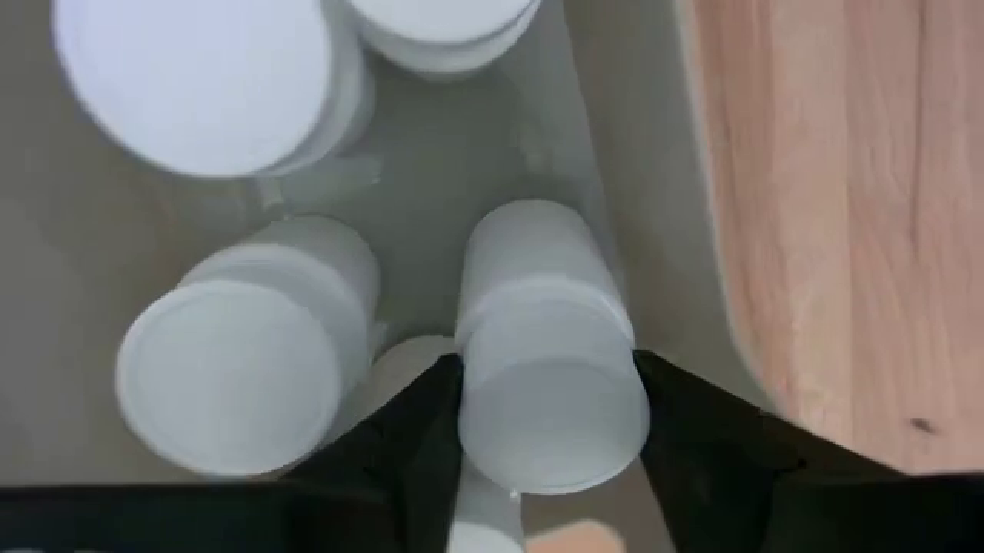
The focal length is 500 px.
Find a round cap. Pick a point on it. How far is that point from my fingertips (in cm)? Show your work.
Where the fingertips would meet: pixel (542, 368), depth ≈ 11.0 cm
Round cap: pixel (226, 363), depth ≈ 8.5 cm
Ahead = object depth - fingertip depth = 8.5 - 11.0 = -2.5 cm
Right of the fingertips ≈ -5.6 cm
Down from the fingertips ≈ -0.5 cm
Straight-line distance = √(ahead² + right² + down²) = √((-2.5)² + (-5.6)² + (-0.5)²) = 6.2 cm
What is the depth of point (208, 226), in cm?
14.0
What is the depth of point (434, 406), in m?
0.080
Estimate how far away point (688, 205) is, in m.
0.153
